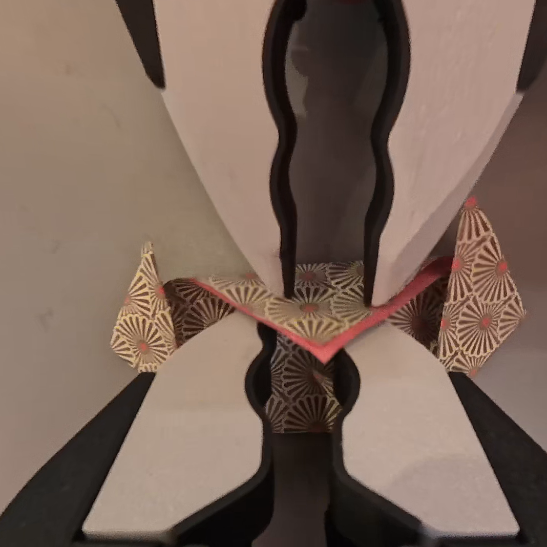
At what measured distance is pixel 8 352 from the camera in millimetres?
160

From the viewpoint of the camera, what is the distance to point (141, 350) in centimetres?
14.3

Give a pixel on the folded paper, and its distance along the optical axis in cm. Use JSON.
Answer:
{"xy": [310, 311], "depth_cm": 11.2}

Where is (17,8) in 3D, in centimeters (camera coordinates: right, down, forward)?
(-10.3, -10.6, 20.0)

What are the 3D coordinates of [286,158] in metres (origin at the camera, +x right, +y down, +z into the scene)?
(0.004, -0.025, 0.100)

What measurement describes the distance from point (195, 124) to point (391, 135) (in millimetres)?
41

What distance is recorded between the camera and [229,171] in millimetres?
98

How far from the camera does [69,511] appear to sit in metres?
0.063

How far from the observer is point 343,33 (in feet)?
0.569

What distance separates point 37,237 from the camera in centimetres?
17.1

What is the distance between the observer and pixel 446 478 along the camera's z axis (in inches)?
2.48

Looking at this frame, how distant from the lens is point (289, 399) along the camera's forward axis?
0.450 feet
